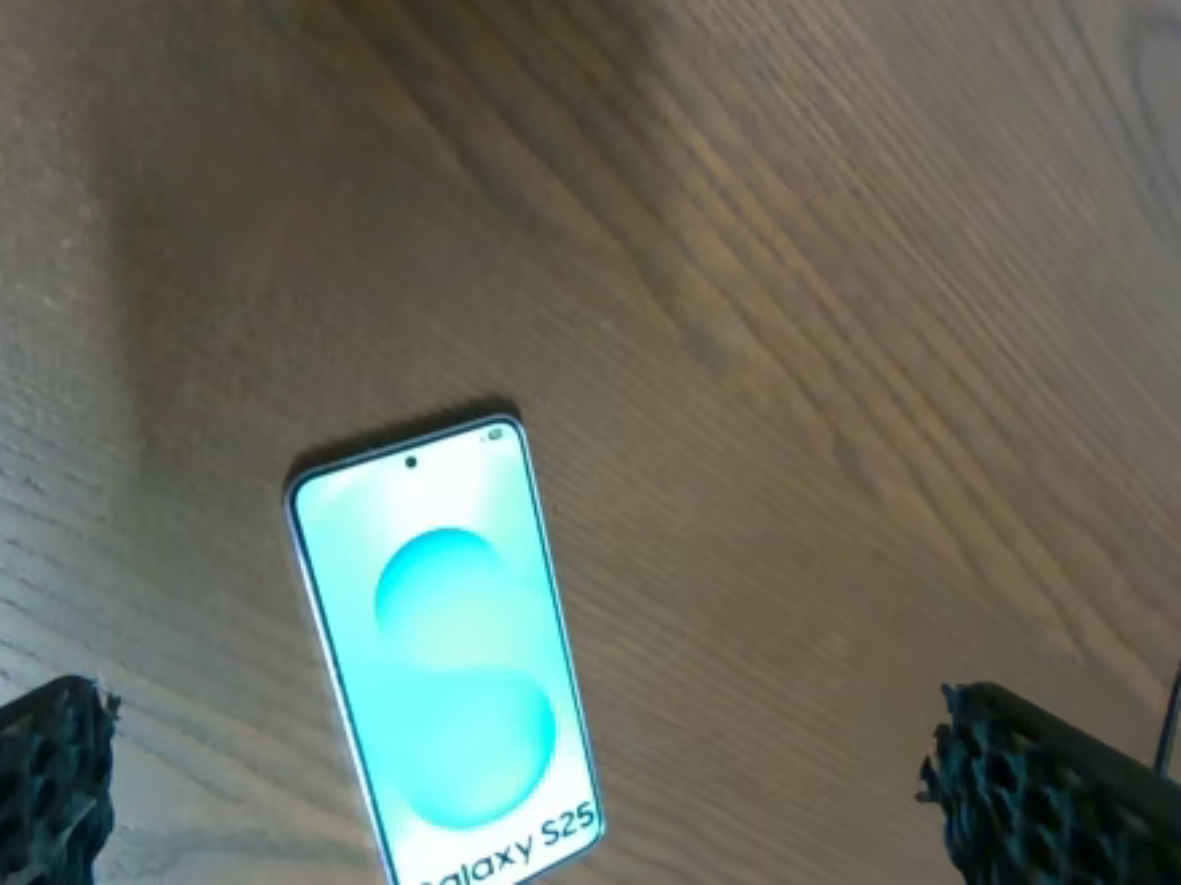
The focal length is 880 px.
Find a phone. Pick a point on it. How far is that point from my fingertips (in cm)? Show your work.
Where the fingertips would meet: pixel (510, 734), depth: about 9.5 cm
Phone: pixel (420, 540), depth: about 24.3 cm
Ahead = object depth - fingertip depth = 24.3 - 9.5 = 14.8 cm
Right of the fingertips: about -2.7 cm
Down from the fingertips: about -0.2 cm
Distance = sqrt(ahead^2 + right^2 + down^2) = sqrt(14.8^2 + (-2.7)^2 + (-0.2)^2) = 15.0 cm
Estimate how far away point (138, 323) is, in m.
0.21
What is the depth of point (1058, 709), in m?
0.41
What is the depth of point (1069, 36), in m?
0.36
